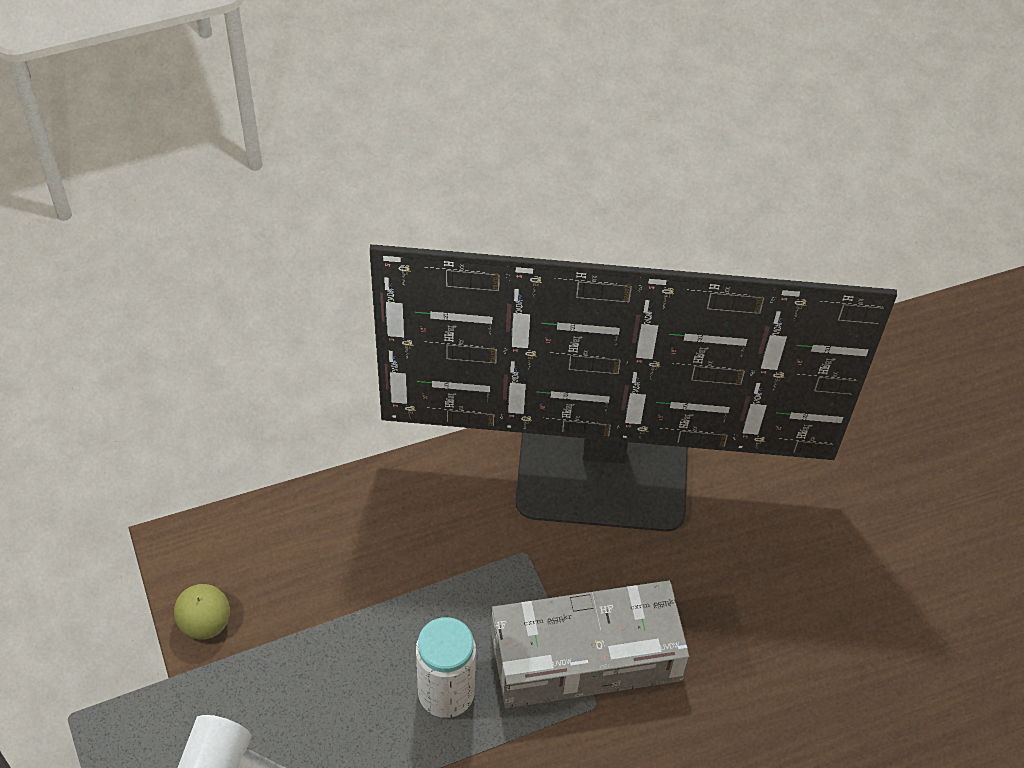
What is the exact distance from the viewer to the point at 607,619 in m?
1.988

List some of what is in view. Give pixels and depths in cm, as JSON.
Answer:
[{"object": "box", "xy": [588, 644], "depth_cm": 196.9}]

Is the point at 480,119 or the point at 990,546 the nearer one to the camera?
the point at 990,546

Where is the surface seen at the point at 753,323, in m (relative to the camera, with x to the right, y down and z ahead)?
(0.272, -0.068, 1.876)

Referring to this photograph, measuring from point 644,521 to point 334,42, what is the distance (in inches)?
66.98

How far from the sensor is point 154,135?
3.327 metres

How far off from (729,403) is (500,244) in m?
1.253

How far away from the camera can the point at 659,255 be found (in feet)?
10.500

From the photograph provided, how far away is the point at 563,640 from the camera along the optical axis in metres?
1.971

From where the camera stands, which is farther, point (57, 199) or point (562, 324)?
point (57, 199)

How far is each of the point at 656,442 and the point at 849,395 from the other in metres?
0.261

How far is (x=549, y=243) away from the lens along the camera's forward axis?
10.527ft

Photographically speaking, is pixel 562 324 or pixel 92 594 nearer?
pixel 562 324

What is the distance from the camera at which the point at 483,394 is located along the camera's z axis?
2.049 m

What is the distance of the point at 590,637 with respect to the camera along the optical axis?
197.4 centimetres

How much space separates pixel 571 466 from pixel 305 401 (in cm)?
94.0

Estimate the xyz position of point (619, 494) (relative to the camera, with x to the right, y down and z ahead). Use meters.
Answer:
(0.139, 0.143, 2.155)

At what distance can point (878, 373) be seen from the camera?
7.484 ft
